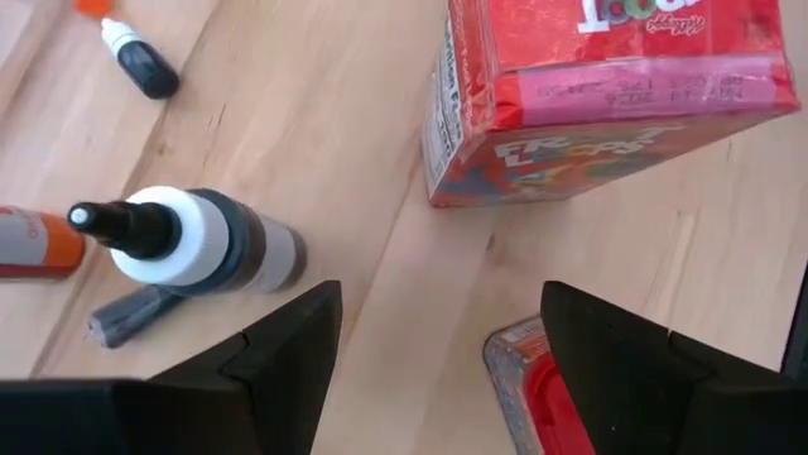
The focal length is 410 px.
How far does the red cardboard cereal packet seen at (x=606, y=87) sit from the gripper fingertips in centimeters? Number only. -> 6.3
